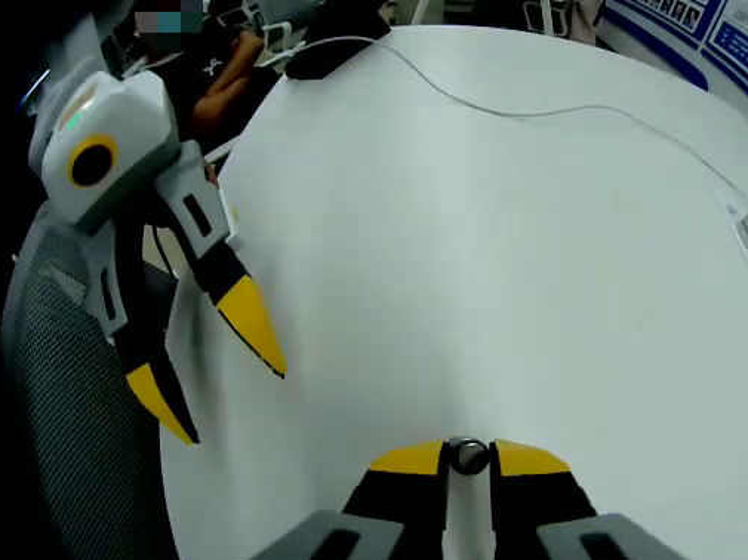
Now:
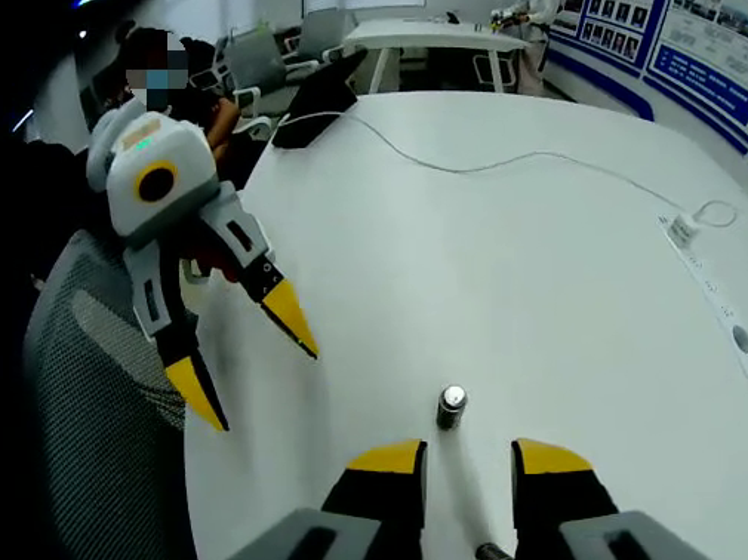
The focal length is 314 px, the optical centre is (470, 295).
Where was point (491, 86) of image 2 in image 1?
[541, 33]
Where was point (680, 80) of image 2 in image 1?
[740, 61]
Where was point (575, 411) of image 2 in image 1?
[618, 447]
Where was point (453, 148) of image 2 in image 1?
[502, 89]
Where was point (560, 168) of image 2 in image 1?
[626, 128]
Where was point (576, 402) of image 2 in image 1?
[622, 436]
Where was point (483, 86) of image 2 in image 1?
[533, 32]
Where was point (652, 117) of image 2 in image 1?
[710, 92]
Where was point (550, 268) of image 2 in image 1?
[612, 254]
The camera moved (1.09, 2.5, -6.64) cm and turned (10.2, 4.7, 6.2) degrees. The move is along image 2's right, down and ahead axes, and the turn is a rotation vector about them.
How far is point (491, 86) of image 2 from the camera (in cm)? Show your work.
Same point in image 1: (541, 33)
Lens distortion: too large to triangulate
Depth by eye ≈ 187.6 cm
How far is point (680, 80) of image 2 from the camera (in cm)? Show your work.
Same point in image 1: (740, 61)
Lens distortion: too large to triangulate
Depth by eye ≈ 152.7 cm
